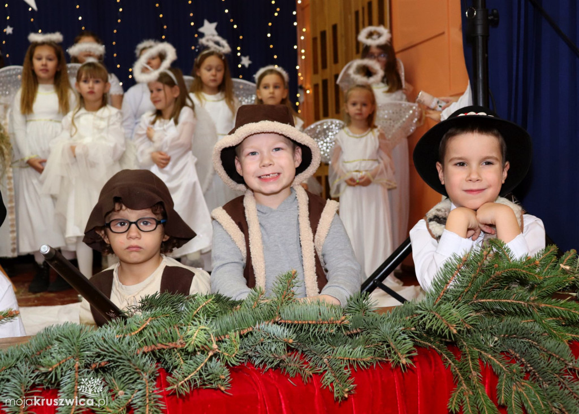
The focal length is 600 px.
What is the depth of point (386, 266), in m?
2.240
